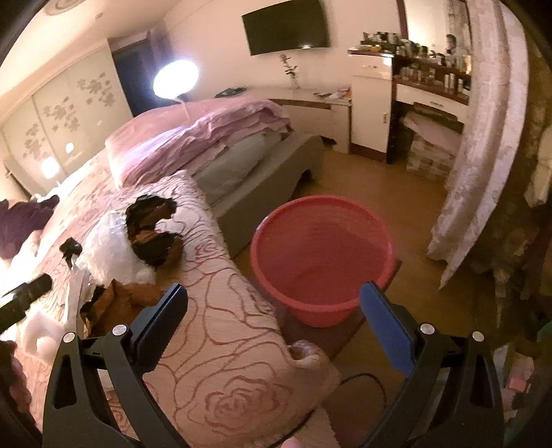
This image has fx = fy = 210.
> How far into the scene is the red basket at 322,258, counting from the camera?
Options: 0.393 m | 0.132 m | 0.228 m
0.393 m
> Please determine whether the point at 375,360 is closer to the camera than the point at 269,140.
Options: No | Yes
Yes
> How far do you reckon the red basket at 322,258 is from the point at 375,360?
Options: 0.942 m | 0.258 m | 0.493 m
0.493 m
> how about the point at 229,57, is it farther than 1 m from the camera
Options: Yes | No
Yes
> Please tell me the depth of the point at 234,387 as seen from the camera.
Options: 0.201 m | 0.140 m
0.140 m
